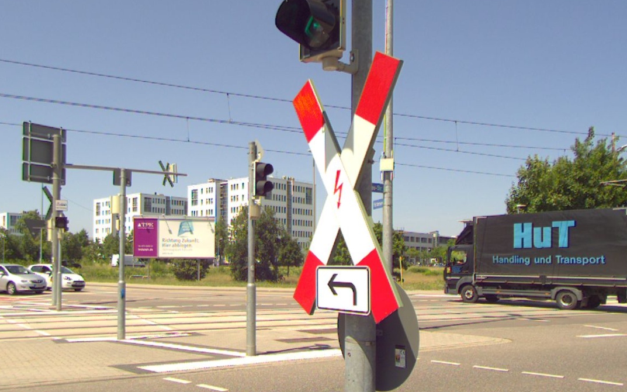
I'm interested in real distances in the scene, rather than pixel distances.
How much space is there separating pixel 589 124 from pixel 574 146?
2.62 metres

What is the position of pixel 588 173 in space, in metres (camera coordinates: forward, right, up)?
(41.19, 18.11, 1.32)

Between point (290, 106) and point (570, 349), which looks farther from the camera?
point (570, 349)

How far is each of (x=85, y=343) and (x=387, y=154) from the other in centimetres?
776

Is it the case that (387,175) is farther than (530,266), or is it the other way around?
(530,266)

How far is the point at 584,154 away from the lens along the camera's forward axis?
42.9 meters

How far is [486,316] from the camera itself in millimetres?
17530

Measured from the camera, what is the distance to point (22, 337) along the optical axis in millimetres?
10818

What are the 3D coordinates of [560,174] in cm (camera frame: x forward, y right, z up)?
(4114, 1631, 129)

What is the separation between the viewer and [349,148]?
9.85ft

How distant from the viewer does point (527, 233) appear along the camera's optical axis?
2473 centimetres

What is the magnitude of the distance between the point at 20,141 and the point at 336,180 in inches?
800

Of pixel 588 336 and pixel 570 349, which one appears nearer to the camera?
pixel 570 349

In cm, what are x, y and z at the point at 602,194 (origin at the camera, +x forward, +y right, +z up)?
(4041, 1864, -4)

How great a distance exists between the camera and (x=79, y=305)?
1880 cm

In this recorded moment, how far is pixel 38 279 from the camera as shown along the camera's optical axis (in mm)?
26696

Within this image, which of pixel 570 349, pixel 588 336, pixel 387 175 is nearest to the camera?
pixel 570 349

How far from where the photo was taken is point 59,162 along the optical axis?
20993 millimetres

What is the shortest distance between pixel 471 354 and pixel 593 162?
37.0 metres

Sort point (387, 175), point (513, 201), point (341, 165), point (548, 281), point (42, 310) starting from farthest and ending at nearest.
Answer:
point (513, 201) > point (548, 281) > point (42, 310) > point (387, 175) > point (341, 165)

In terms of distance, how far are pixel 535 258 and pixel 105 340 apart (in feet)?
62.5

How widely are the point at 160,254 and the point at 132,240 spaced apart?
305cm

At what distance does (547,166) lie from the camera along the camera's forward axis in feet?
133
